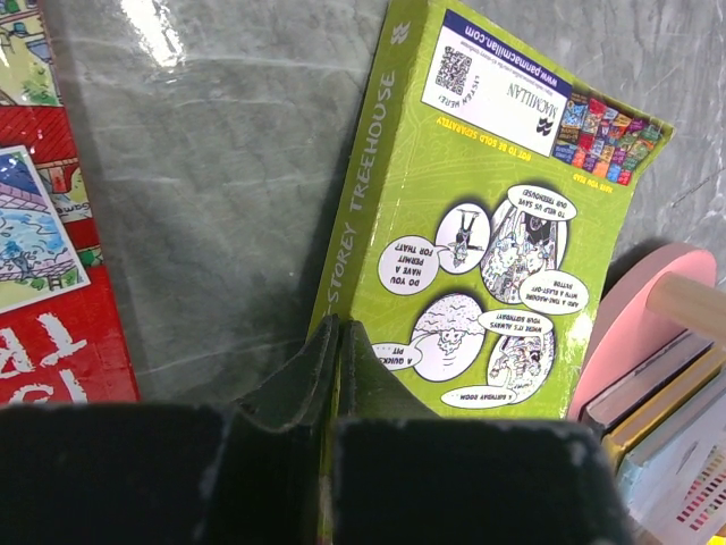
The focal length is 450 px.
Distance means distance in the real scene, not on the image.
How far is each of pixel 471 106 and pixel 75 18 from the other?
0.374 ft

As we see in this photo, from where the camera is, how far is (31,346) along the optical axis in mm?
118

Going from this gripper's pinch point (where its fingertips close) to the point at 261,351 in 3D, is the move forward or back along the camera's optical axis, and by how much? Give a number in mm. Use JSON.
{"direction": "forward", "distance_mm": 31}

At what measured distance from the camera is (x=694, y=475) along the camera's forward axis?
1.305 ft

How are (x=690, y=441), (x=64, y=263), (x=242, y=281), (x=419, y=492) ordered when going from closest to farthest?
(x=419, y=492)
(x=64, y=263)
(x=242, y=281)
(x=690, y=441)

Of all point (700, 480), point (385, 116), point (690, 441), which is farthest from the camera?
point (700, 480)

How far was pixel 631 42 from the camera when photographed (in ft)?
0.72

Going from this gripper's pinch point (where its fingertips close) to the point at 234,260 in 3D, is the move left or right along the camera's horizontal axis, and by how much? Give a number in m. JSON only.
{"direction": "left", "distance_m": 0.039}

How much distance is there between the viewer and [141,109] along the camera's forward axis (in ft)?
0.40

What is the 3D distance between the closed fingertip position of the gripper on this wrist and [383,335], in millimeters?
17

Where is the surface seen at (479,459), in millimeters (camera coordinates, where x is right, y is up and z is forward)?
(8, -13, 31)

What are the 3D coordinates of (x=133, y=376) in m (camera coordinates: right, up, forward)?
(-0.073, -0.032, 0.141)

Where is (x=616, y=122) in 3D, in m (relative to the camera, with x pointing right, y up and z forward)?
(0.105, 0.063, 0.181)

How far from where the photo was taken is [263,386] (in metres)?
0.09

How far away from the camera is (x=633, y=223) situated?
0.991 feet

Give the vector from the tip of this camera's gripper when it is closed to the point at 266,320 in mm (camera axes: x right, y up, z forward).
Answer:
(-32, 0, 26)

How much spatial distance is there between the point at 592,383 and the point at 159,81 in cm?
31.8

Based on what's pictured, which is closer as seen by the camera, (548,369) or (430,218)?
(430,218)

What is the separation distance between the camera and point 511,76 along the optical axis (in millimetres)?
152

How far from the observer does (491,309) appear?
181mm

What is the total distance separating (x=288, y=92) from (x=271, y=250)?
0.06 metres

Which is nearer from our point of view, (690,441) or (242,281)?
(242,281)

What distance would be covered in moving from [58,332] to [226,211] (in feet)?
0.20

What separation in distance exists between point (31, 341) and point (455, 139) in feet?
0.46

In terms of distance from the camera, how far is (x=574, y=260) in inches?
7.71

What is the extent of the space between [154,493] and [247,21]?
132mm

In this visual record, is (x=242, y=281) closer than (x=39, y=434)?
No
